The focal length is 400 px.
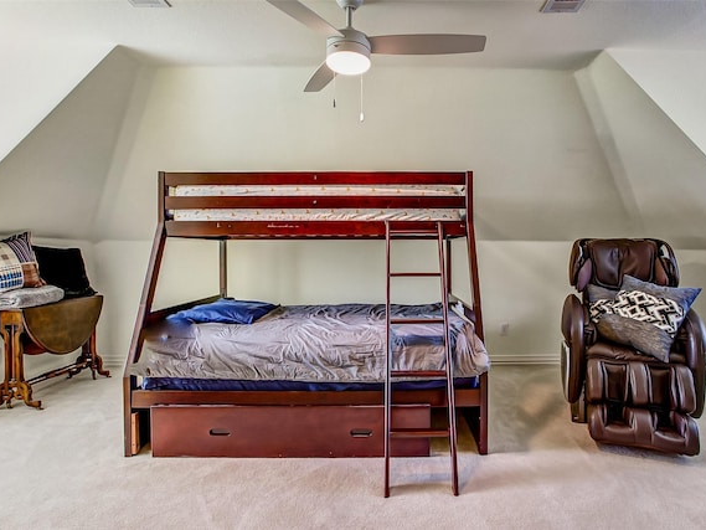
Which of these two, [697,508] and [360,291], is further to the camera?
[360,291]

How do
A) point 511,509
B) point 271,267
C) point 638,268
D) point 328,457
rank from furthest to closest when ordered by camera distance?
point 271,267 → point 638,268 → point 328,457 → point 511,509

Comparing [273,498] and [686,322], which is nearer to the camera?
[273,498]

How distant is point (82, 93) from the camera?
2736 millimetres

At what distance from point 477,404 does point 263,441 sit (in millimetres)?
1267

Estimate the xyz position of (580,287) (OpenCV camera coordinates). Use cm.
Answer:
(170, 17, 300)

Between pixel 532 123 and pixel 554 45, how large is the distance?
26.7 inches

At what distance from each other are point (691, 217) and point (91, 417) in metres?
5.01

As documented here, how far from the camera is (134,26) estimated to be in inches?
94.7

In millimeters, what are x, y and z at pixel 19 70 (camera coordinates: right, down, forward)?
(-2088, -1217, 2437)

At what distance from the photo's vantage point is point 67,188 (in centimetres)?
328

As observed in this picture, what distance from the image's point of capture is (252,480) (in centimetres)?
206

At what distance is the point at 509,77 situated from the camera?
9.78ft

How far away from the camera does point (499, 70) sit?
294 centimetres

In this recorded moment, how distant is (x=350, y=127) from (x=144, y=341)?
2.20 m

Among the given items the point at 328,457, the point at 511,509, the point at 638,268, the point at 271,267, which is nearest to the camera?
the point at 511,509

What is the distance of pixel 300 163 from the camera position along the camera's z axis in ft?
11.5

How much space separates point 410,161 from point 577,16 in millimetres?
1533

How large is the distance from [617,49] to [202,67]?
2.87 meters

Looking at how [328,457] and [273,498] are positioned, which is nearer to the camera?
[273,498]

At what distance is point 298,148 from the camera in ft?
11.1

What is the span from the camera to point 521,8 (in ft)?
7.24

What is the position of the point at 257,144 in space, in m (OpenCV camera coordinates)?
(-0.81, -1.02, 3.35)
